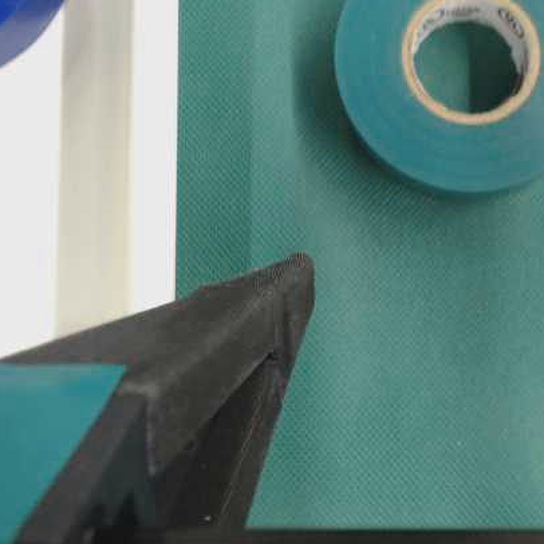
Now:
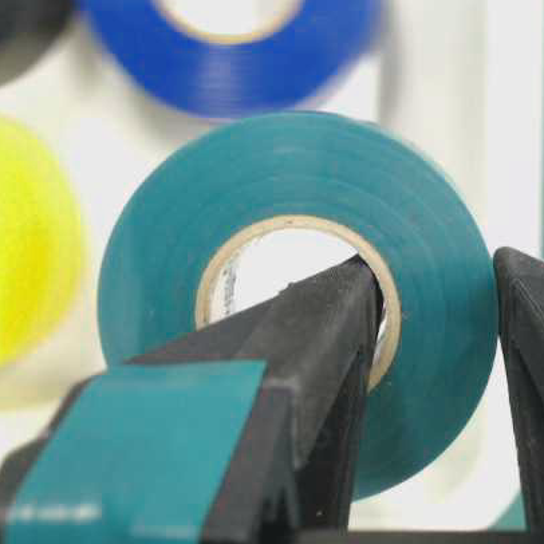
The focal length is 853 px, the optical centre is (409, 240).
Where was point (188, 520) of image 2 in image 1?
on the gripper
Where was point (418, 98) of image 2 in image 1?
[101, 45]
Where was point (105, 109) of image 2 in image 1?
out of view
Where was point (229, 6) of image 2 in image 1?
out of view
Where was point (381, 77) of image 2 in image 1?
[64, 27]
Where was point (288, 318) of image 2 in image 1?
on the gripper
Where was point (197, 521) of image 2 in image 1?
on the gripper
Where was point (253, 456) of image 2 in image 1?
on the gripper
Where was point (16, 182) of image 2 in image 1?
out of view
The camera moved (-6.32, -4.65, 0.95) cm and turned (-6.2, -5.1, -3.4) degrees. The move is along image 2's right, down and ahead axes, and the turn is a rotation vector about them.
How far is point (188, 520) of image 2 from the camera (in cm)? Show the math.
In image 1: it moves with the camera, so can't triangulate
Estimated depth ≈ 6.3 cm
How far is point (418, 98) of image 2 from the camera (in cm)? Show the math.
In image 1: (101, 45)
Lens distortion: small
Corrected for the turn = (101, 45) rotated by (6.2, 5.1, 3.4) degrees = (191, -64)
Shift in x = 191 - 418 = -227 px
Pixels from centre = 191 - 409 = -218 px
Depth = (focal length * move right - pixels from centre * move ahead) / shift = (853 * (-6.32) - (-218) * 0.95) / (-227) = (-5390.96 - (-207.1)) / (-227) = -5183.86 / (-227) = 22.8 cm
